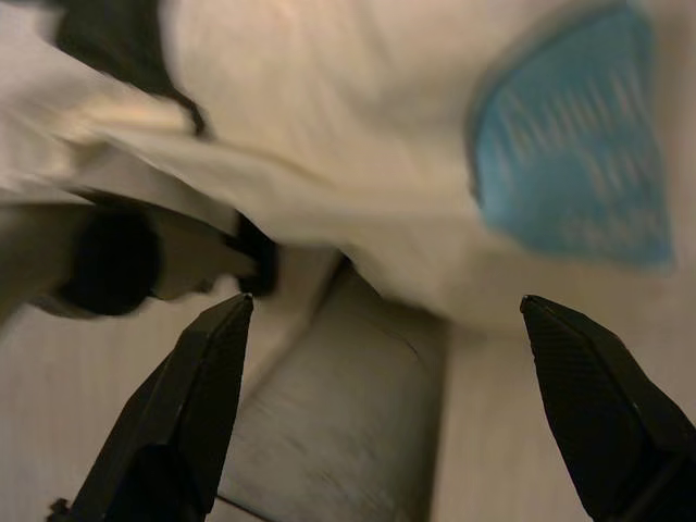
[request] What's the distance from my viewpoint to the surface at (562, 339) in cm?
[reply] Roughly 9.1 cm from the viewpoint.
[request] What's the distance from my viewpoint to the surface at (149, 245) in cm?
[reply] Roughly 37.7 cm from the viewpoint.
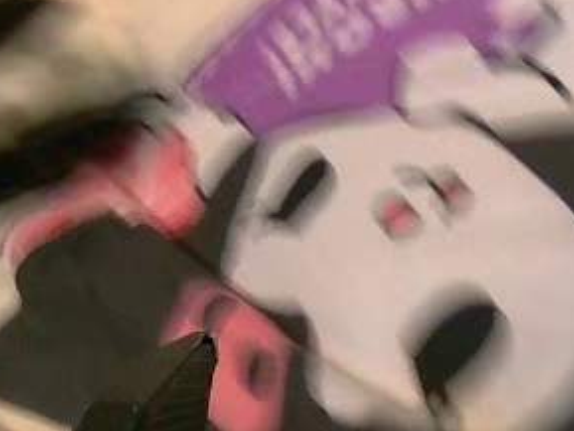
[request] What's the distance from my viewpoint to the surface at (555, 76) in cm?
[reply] Roughly 19.8 cm from the viewpoint.
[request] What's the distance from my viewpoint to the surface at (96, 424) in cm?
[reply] Roughly 8.6 cm from the viewpoint.
